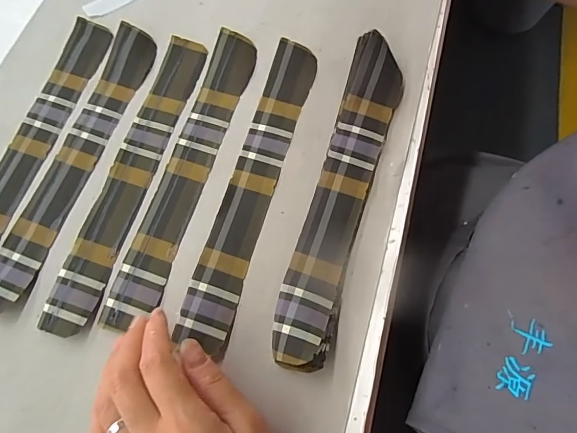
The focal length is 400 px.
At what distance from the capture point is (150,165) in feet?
1.029

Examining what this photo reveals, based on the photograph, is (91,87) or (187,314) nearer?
(187,314)

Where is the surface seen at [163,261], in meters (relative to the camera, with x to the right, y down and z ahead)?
(-0.091, 0.033, 0.285)

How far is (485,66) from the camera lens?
61.6 centimetres

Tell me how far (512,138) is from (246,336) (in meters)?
0.574

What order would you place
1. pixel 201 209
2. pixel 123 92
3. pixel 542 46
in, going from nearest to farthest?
pixel 201 209 → pixel 123 92 → pixel 542 46

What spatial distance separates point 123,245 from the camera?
29.0cm

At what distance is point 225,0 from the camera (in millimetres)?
374

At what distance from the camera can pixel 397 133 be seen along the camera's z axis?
1.044 ft

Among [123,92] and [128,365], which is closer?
[128,365]

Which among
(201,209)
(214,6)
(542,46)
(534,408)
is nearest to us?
(534,408)

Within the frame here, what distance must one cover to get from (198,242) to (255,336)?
80 mm

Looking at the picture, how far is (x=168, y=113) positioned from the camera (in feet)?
1.086

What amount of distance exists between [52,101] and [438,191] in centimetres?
46.4

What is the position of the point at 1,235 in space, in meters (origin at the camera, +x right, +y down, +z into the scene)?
(-0.217, 0.014, 0.290)

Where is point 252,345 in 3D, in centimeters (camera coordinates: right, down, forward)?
(-2.4, 8.6, 26.2)

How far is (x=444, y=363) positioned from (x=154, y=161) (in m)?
0.250

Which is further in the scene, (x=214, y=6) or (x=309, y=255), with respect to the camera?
(x=214, y=6)

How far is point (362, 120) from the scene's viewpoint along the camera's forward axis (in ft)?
1.046

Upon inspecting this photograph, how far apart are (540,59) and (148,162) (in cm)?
58.1

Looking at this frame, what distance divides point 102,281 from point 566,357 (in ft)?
0.901

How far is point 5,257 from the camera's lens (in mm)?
283

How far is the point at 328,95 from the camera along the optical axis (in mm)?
337
